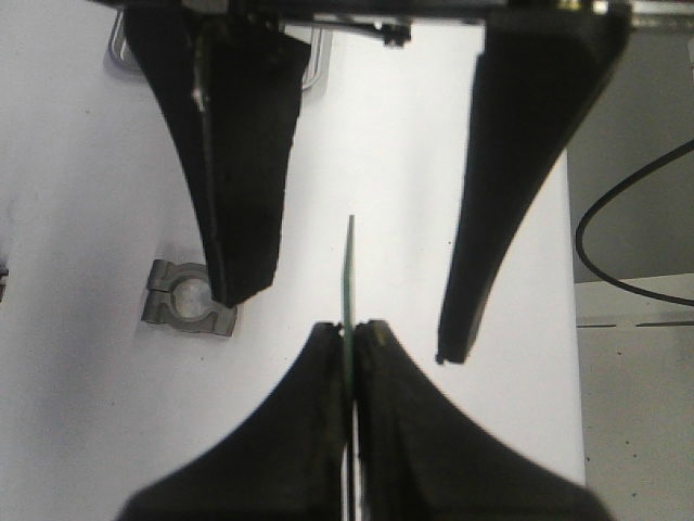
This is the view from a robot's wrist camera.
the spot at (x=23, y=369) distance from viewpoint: 30.6 cm
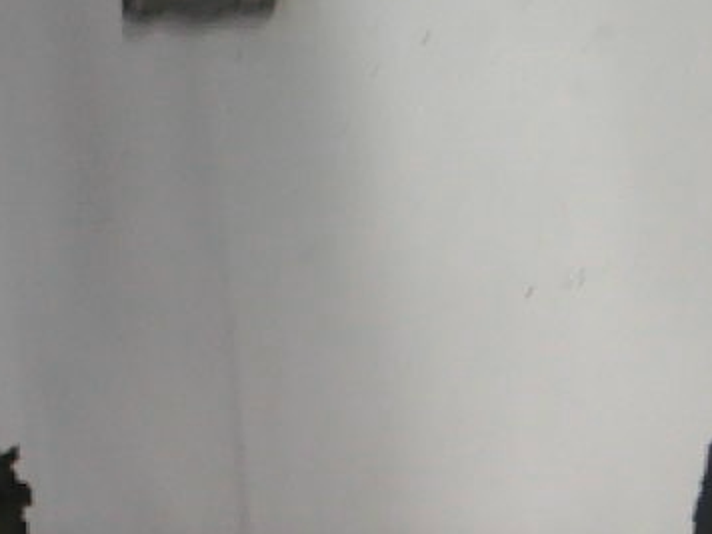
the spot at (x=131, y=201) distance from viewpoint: 34.7 cm
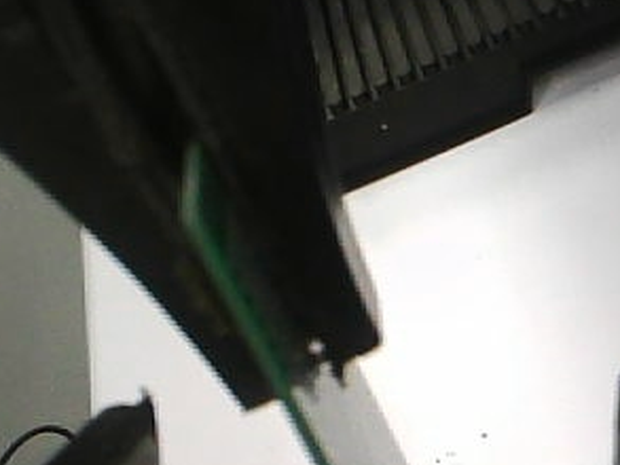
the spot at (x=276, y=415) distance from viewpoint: 36.6 cm
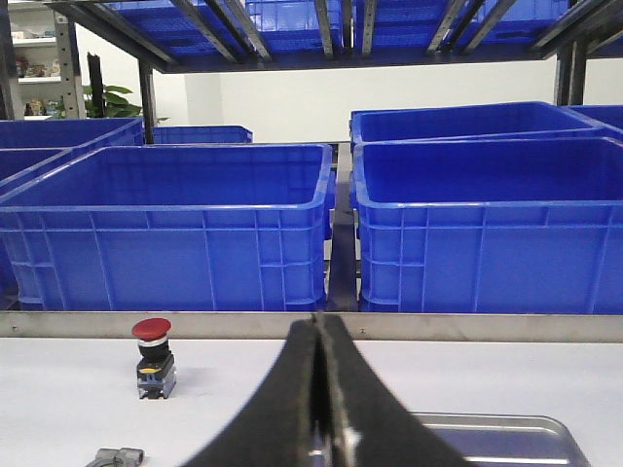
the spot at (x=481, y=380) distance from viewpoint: 51.0 cm
